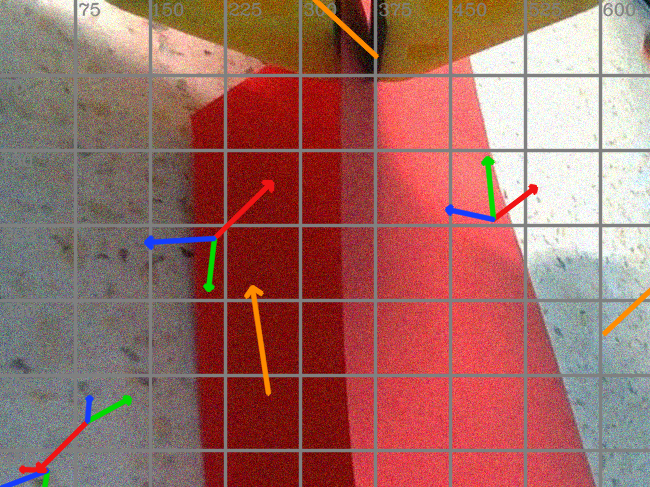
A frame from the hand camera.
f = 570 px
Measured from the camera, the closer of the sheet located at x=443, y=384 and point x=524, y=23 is point x=524, y=23.
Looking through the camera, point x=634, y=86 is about 323 millimetres away.
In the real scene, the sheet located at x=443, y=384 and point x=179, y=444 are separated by 43 millimetres, point to point.
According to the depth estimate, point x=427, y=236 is 105 millimetres from the camera.
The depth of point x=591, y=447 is 139 millimetres.
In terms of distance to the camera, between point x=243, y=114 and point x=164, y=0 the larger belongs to point x=243, y=114.
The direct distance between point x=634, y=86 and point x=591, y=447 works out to 261 millimetres.
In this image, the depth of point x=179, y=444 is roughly 75 millimetres.
